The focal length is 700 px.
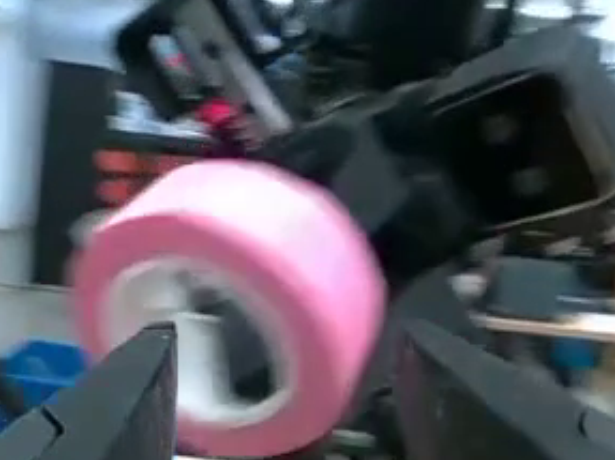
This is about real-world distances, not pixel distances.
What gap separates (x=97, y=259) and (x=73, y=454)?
84 mm

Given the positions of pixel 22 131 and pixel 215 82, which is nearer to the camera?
pixel 215 82

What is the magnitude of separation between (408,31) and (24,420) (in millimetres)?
218

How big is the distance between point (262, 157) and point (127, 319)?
0.227 feet

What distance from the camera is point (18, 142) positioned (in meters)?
4.403

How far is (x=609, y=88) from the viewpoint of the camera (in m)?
0.208

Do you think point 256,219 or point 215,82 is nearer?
point 256,219

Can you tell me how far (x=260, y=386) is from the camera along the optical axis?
14.6 cm

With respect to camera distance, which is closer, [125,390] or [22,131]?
[125,390]

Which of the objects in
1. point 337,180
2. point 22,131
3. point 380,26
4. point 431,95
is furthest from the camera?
point 22,131

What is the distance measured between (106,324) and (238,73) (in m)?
0.091

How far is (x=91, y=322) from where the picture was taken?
148 millimetres

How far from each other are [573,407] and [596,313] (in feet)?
8.991

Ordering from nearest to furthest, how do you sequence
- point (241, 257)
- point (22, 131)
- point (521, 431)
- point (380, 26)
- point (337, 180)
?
point (521, 431)
point (241, 257)
point (337, 180)
point (380, 26)
point (22, 131)

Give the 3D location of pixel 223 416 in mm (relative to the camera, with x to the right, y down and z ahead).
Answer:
(-18, 40, 147)

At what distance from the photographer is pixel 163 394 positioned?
0.286 ft

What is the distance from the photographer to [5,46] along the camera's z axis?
4.315 meters

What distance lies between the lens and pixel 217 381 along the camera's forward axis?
151 mm

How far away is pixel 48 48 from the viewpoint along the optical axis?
4.355m

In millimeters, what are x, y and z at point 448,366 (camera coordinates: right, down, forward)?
(17, 17, 89)

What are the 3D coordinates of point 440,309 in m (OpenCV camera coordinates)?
(0.036, 0.022, 0.203)

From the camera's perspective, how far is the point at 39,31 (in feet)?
14.203

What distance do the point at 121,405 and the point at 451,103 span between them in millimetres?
161
